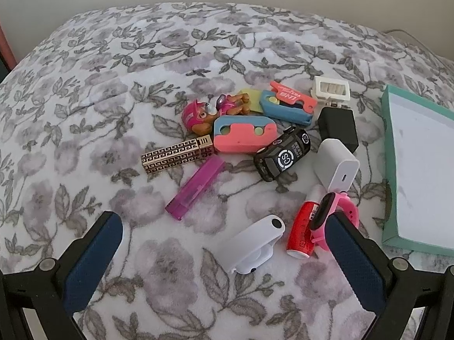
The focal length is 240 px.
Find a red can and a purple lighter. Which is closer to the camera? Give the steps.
Red can: at (303, 230), depth ≈ 19.5 cm
Purple lighter: at (195, 189), depth ≈ 23.8 cm
Depths: 19.5 < 23.8
Closer: red can
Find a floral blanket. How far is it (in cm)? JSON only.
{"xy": [146, 65], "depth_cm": 38.5}
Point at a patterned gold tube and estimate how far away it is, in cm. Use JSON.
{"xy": [177, 156], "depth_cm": 25.4}
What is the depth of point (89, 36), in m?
0.50
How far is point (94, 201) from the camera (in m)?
0.24
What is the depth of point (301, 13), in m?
0.48
